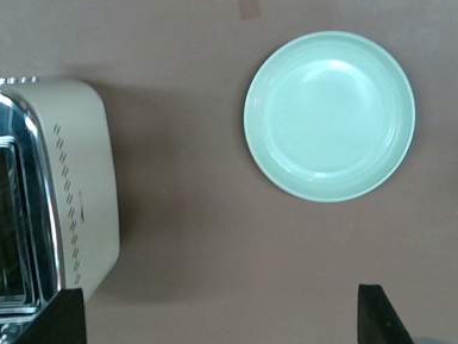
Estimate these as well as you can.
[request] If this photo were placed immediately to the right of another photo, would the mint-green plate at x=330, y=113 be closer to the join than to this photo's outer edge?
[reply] no
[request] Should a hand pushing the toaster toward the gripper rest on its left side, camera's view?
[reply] yes
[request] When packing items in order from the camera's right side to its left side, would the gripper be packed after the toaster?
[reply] no
